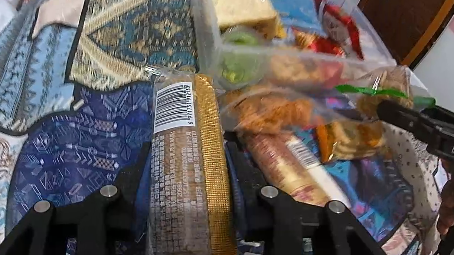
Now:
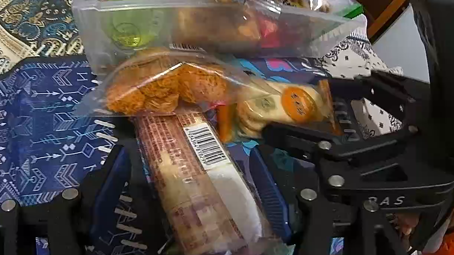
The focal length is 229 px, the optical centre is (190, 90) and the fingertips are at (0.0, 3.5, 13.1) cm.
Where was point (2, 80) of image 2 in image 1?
[107, 95]
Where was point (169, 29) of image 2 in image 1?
[265, 70]
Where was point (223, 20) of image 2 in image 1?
[301, 66]
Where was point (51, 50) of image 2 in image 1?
[160, 76]
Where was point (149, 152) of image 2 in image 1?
[265, 158]
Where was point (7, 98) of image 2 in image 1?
[117, 112]
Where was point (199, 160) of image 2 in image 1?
[301, 163]
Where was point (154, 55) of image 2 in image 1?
[264, 89]
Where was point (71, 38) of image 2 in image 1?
[176, 68]
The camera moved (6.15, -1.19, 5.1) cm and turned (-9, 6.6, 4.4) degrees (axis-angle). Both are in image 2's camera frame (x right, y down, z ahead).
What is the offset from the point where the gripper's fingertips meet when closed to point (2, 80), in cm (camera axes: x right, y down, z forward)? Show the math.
Match in image 1: (107, 95)
Lens distortion: too large to triangulate
Depth ≈ 15.2 cm
Right of the camera ≈ -16.8 cm
Down from the camera ≈ -0.9 cm
Offset = (right, down, depth) − fingertips = (-16.8, -0.9, 15.2) − (0.0, 3.5, 13.1) = (-16.8, -4.4, 2.1) cm
Between the fingers? no
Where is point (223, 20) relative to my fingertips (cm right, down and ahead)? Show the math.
Match in image 1: (301, 66)
Lens distortion: too large to triangulate
Depth ≈ 14.8 cm
Right of the camera ≈ 2.2 cm
Down from the camera ≈ -4.7 cm
Offset = (right, down, depth) − fingertips = (2.2, -4.7, 14.8) − (0.0, 3.5, 13.1) = (2.2, -8.2, 1.7) cm
Between the fingers? no
